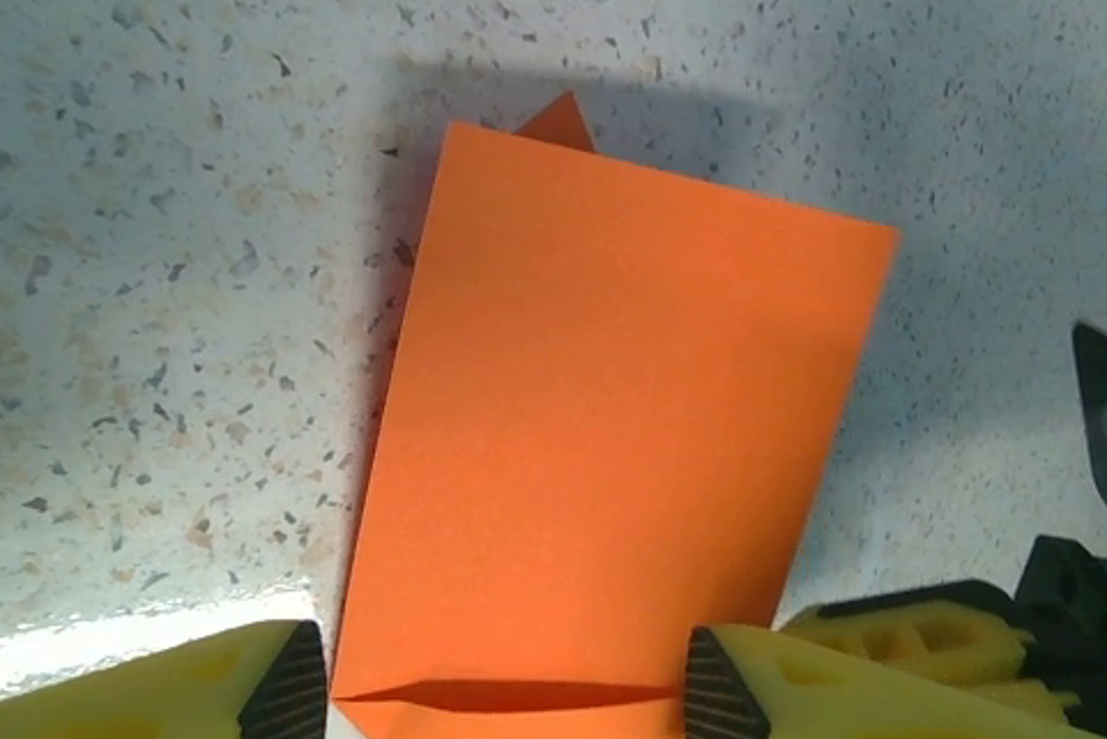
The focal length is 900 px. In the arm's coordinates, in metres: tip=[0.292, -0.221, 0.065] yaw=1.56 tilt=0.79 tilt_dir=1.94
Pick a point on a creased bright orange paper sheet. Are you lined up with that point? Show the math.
Creased bright orange paper sheet: pixel (634, 341)
Spot straight below the gripper: (251, 509)
Gap right in the picture ≈ 0.054 m
Gap up in the picture ≈ 0.023 m
Picture right, in the arm's axes = (cos(yaw), sin(yaw)) = (cos(1.56), sin(1.56)) = (0.011, 1.000)
Picture up, in the arm's axes = (-sin(yaw), cos(yaw)) = (-1.000, 0.011)
Move = gap right × picture right + gap up × picture up = 0.054 × (0.011, 1.000) + 0.023 × (-1.000, 0.011) = (-0.022, 0.054) m
New position = tip + move = (0.292, -0.221) + (-0.022, 0.054) = (0.270, -0.167) m
Length of the move = √((-0.022)² + 0.054²) = 0.058 m
Lined up (within 0.02 m)? 0.058 ≥ 0.02, so no
